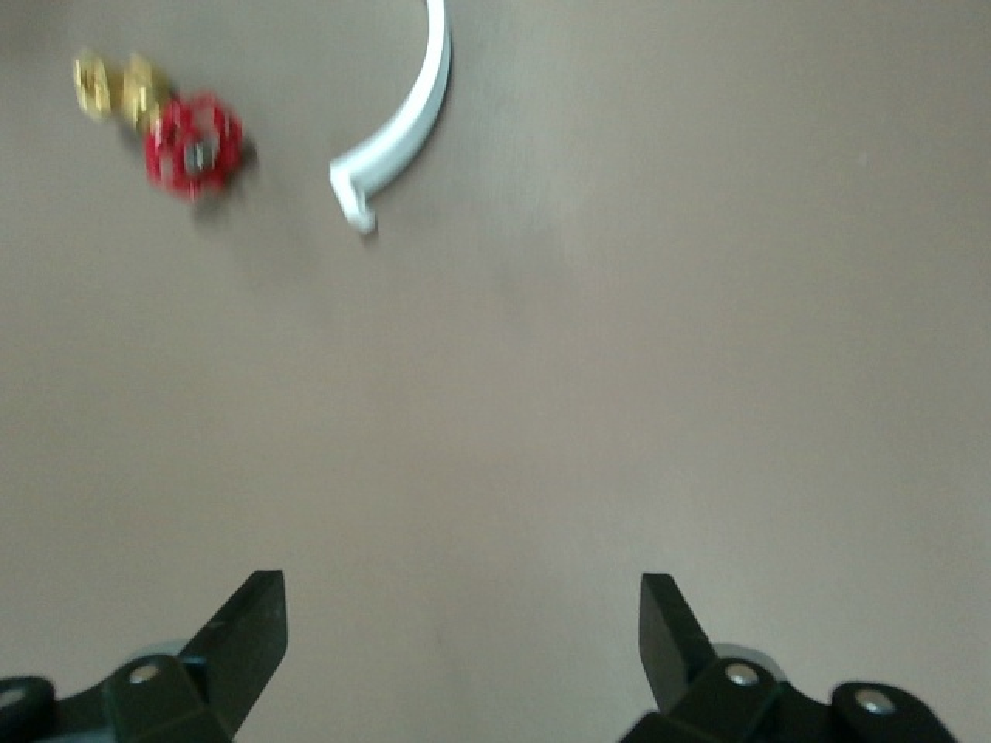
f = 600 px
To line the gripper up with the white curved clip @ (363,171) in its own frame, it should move 0.058m to the left and 0.152m up.
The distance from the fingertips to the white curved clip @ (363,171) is 0.218m.
